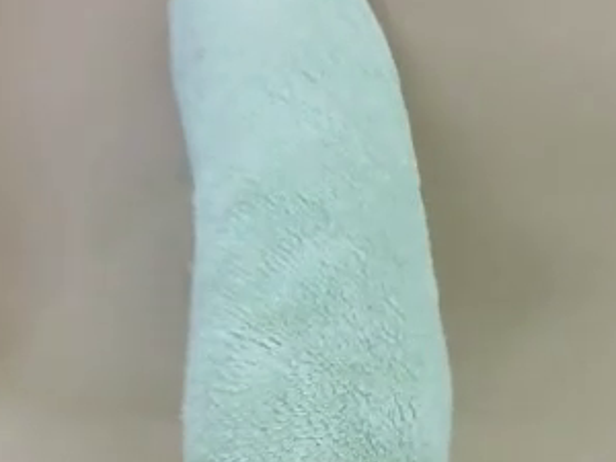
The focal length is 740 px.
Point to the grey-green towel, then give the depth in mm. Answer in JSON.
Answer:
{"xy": [309, 284], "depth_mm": 175}

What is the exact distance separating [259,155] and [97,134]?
4.27 inches

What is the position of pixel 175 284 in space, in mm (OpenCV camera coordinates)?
(-52, 20, 288)

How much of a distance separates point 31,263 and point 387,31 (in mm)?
166

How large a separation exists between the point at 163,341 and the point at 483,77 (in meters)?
0.160

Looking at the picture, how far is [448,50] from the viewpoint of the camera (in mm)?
263

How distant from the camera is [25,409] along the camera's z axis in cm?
30.5

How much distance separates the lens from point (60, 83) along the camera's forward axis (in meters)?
0.279

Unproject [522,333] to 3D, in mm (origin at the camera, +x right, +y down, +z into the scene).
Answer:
(83, 38, 278)

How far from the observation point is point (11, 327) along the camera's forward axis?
0.299 metres

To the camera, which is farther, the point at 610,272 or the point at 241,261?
the point at 610,272

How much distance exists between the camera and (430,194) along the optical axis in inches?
10.71

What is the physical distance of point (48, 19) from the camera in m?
0.275

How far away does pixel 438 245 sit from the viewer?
0.903 feet

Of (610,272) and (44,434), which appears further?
(44,434)

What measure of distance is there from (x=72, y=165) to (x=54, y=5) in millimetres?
64

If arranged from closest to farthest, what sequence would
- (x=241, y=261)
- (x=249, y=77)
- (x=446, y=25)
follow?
(x=241, y=261), (x=249, y=77), (x=446, y=25)

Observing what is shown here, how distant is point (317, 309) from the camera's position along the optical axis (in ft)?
0.563
